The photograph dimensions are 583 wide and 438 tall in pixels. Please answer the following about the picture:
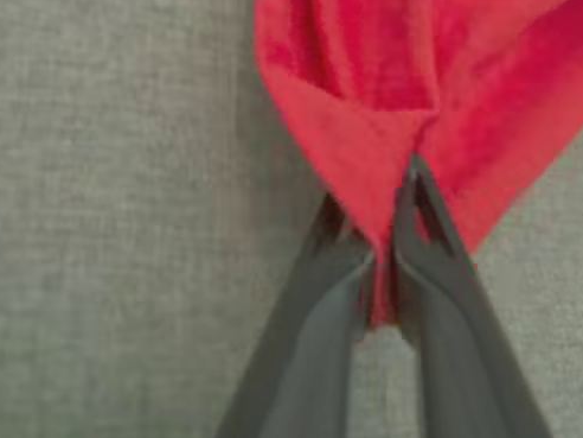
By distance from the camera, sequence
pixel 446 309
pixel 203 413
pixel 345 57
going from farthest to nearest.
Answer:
1. pixel 345 57
2. pixel 203 413
3. pixel 446 309

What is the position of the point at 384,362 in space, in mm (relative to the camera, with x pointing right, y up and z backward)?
(18, -28, -115)

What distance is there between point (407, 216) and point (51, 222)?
0.060 meters

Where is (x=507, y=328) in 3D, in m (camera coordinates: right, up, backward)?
(0.048, -0.024, -0.126)

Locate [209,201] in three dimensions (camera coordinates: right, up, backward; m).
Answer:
(-0.015, 0.004, -0.113)

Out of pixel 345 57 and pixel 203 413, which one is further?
pixel 345 57

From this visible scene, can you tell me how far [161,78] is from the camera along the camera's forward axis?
117mm

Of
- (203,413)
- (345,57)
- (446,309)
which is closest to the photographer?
(446,309)

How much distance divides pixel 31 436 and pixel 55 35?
0.070 m

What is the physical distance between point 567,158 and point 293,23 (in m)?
0.082

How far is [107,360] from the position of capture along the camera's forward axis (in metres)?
0.100

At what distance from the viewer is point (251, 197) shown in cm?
11.6

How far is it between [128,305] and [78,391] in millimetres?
14

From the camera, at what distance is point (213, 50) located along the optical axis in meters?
0.124

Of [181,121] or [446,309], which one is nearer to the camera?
[446,309]

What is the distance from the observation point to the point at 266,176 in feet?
0.389

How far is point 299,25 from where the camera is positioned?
0.134 m

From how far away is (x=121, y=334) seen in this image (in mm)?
102

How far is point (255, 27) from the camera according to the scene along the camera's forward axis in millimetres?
127

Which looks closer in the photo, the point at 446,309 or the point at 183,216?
the point at 446,309

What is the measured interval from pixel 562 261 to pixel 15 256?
0.116 meters

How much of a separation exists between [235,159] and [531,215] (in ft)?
0.245

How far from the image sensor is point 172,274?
0.352 ft
